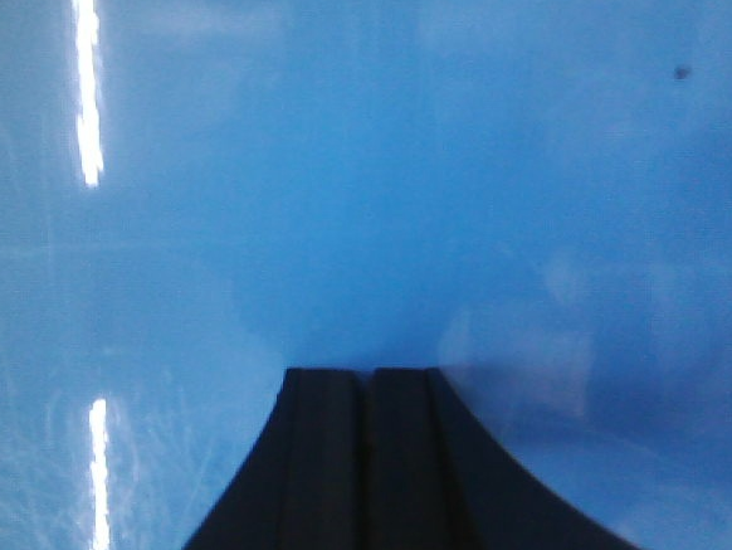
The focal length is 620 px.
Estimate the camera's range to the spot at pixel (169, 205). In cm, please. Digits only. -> 10.7
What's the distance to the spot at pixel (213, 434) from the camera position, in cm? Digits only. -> 11.7
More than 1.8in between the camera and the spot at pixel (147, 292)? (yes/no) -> yes
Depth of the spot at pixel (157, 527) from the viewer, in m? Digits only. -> 0.122
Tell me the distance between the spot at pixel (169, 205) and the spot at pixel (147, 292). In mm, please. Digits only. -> 16
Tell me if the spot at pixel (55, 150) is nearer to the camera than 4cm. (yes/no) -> no
